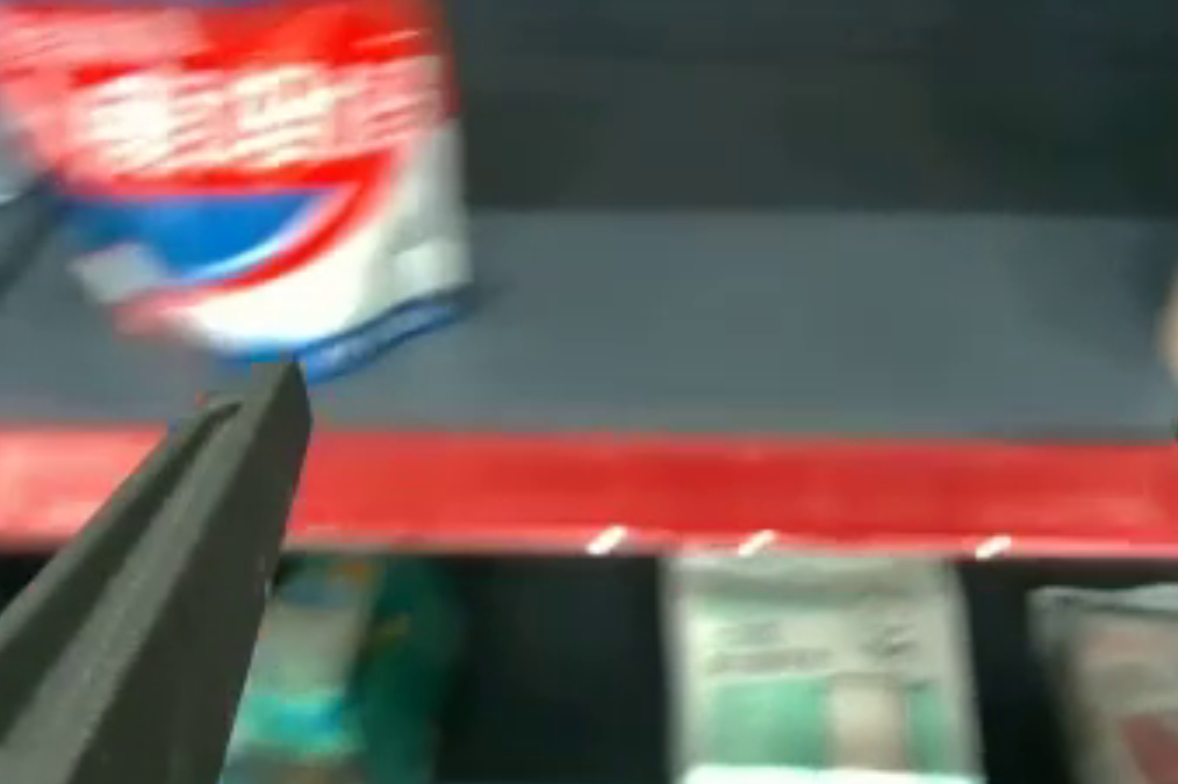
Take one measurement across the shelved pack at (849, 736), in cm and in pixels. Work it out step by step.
Physical span ≈ 17.3 cm
Endpoints: (673, 745), (972, 730)
Span in the image = √((972 − 673)² + (745 − 730)²) = 299 px
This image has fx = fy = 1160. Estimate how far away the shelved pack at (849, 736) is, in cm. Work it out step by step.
Distance from the camera = focal length × physical span ÷ span in the image = 1160 × 17.3 ÷ 299 = 67.1 cm
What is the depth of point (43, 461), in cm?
39.3
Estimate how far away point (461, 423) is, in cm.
39.1
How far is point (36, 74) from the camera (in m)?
0.349
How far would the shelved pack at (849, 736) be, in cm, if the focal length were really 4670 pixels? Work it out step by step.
Distance from the camera = focal length × physical span ÷ span in the image = 4670 × 17.3 ÷ 299 = 270.2 cm
